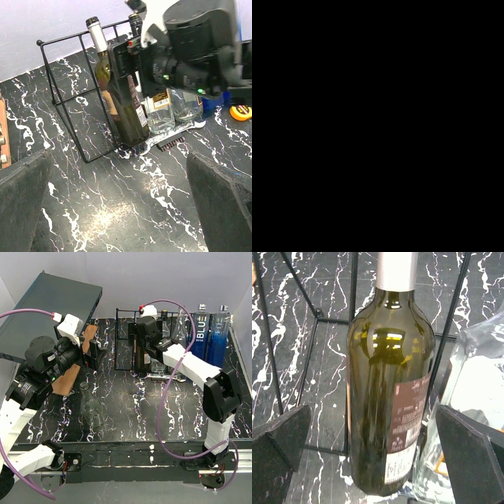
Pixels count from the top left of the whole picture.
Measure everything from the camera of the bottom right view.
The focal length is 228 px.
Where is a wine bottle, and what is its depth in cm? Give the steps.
Location: (389, 388)
Edges: (348, 374), (430, 374)
Apparent span = 430 - 348 = 82 px
Physical span ~ 6.8 cm
Distance from the camera = focal length * physical span / apparent span = 228 * 6.8 / 82 = 18.9 cm
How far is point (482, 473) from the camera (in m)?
0.09
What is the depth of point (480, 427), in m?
0.10
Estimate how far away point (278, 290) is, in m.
0.37
